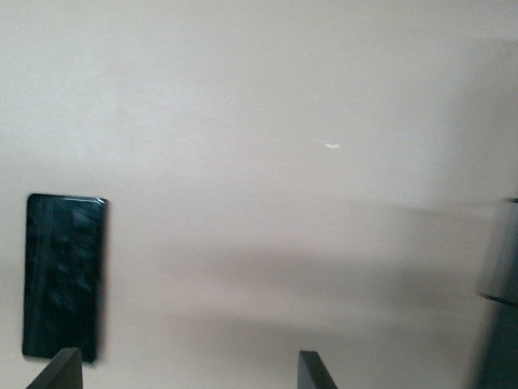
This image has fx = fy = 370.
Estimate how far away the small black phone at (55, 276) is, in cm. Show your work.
Real span ≈ 7.3 cm
Edge pixels: (25, 275), (101, 279)
Span in the image = sqrt((101 - 25)^2 + (279 - 275)^2) = 76 px
Depth = focal length * real span / span in the image = 370 * 7.3 / 76 = 35.5 cm
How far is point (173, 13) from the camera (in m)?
0.314
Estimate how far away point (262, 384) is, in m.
0.349
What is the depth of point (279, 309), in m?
0.340
